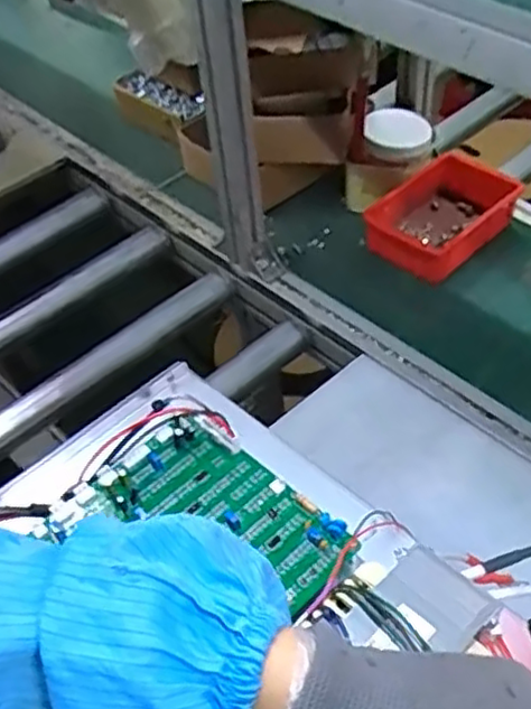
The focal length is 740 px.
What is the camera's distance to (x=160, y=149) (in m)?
1.22

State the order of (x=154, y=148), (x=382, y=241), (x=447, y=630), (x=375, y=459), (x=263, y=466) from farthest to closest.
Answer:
(x=154, y=148) → (x=382, y=241) → (x=375, y=459) → (x=263, y=466) → (x=447, y=630)

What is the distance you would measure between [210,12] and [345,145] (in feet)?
0.91

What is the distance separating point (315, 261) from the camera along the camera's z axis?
103.6 cm

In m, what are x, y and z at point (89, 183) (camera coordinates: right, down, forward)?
(-0.270, -0.256, 1.207)

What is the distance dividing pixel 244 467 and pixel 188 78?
88.5 centimetres

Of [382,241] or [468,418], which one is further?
[382,241]

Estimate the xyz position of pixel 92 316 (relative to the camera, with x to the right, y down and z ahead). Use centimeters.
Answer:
(-24.0, -4.8, 106.1)

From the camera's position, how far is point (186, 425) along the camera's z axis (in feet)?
1.63

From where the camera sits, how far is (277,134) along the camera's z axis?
1.00 metres

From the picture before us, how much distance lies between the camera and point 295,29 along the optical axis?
42.53 inches

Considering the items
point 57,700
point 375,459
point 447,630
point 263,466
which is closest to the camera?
point 57,700

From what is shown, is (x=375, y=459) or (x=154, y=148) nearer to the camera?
(x=375, y=459)

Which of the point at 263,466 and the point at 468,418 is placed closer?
the point at 263,466

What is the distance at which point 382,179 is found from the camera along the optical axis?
40.94 inches

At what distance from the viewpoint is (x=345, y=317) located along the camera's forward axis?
0.97m

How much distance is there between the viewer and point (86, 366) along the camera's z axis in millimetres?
944

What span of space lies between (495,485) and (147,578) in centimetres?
56.9

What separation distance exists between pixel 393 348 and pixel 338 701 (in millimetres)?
692

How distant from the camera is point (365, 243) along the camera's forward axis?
1.03 meters

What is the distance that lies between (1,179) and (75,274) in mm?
258

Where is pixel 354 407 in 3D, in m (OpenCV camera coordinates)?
(0.098, 0.059, 0.800)

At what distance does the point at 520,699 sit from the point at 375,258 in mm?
813
